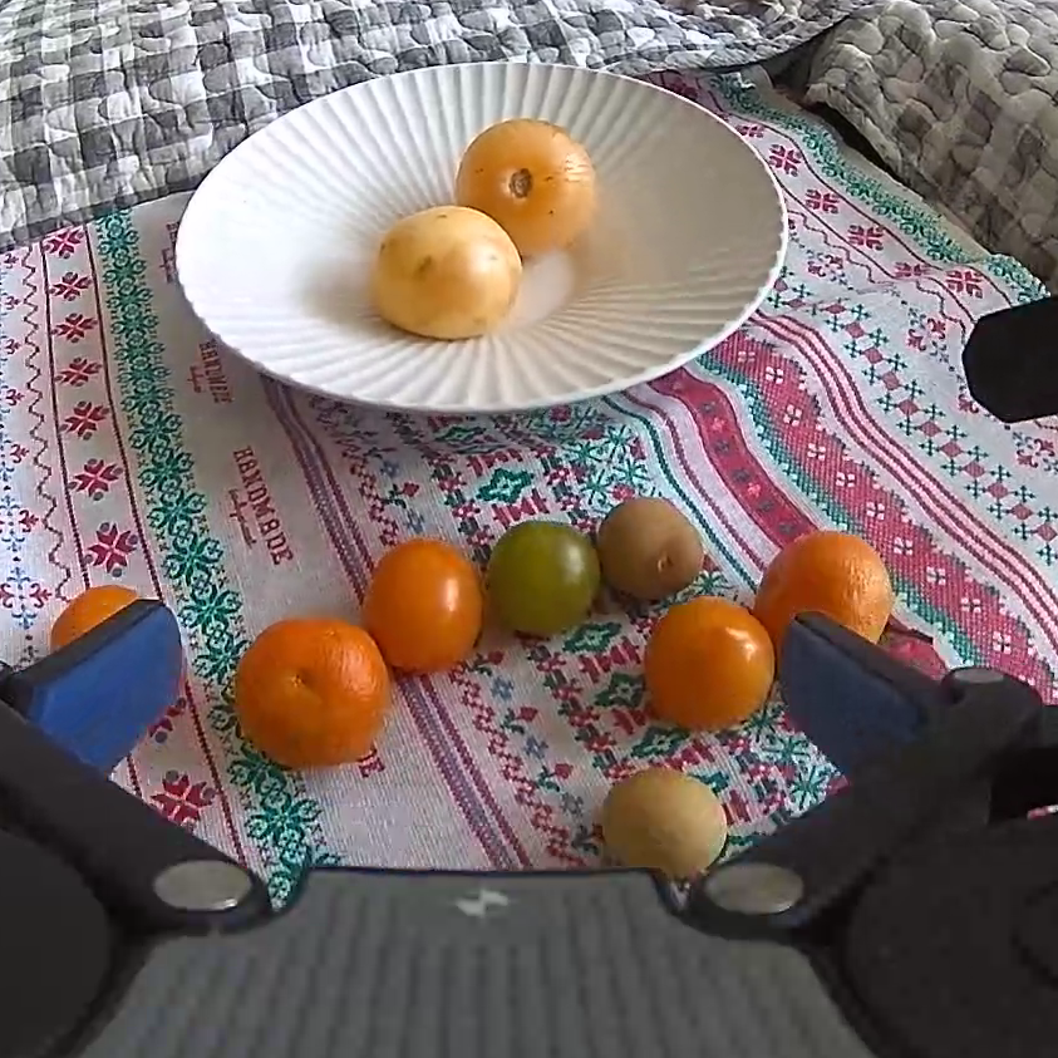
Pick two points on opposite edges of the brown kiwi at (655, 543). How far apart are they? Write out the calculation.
Physical span ≈ 2.8 cm
Opposite edges: (605, 587), (685, 518)
Apparent span = √((685 − 605)² + (587 − 518)²) = 106 px
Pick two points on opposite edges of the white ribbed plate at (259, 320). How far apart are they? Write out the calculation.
Physical span ≈ 20.9 cm
Opposite edges: (176, 269), (786, 208)
Apparent span = √((786 − 176)² + (269 − 208)²) = 613 px
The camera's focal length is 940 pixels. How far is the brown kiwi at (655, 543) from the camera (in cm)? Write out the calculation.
Distance = focal length × physical span ÷ apparent span = 940 × 2.8 ÷ 106 = 24.8 cm
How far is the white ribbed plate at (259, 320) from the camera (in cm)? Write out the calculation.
Distance = focal length × physical span ÷ apparent span = 940 × 20.9 ÷ 613 = 32.0 cm
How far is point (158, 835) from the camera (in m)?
0.069
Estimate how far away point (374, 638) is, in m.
0.234
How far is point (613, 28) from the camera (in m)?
0.421
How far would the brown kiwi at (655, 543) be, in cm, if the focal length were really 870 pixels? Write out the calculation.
Distance = focal length × physical span ÷ apparent span = 870 × 2.8 ÷ 106 = 23.0 cm
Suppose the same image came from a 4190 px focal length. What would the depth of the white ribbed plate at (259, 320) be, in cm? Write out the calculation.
Distance = focal length × physical span ÷ apparent span = 4190 × 20.9 ÷ 613 = 142.9 cm
